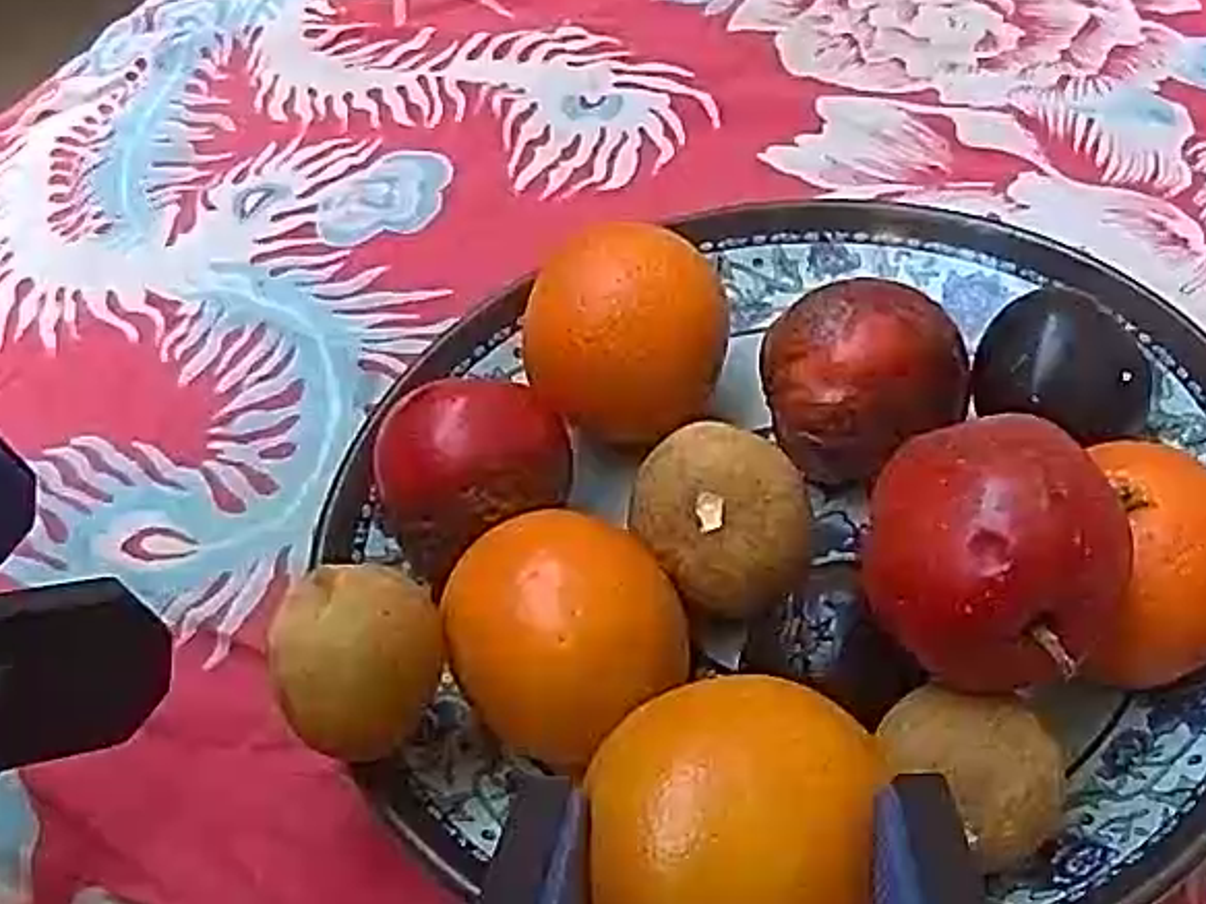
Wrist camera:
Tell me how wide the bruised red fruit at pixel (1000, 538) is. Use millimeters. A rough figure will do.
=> 31 mm
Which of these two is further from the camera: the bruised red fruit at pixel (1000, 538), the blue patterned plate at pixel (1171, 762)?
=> the blue patterned plate
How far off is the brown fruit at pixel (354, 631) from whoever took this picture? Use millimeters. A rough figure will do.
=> 148 mm
